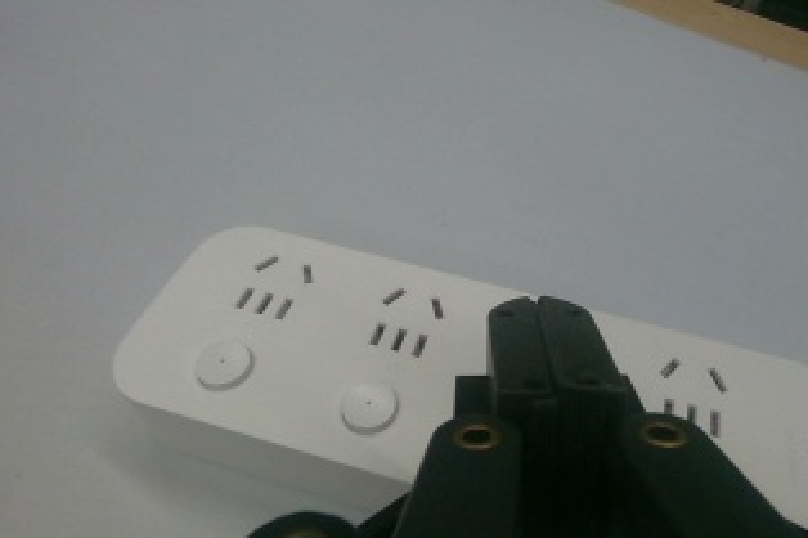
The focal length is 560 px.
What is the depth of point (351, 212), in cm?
22.9
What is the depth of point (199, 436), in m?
0.149
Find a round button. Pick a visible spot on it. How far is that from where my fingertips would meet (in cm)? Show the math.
Where the fingertips would meet: pixel (516, 351), depth ≈ 11.2 cm
Round button: pixel (225, 366), depth ≈ 14.7 cm
Ahead = object depth − fingertip depth = 14.7 − 11.2 = 3.5 cm
Right of the fingertips ≈ -7.4 cm
Down from the fingertips ≈ 0.7 cm
Distance = √(ahead² + right² + down²) = √(3.5² + (-7.4)² + 0.7²) = 8.2 cm
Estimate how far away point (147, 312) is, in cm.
15.7
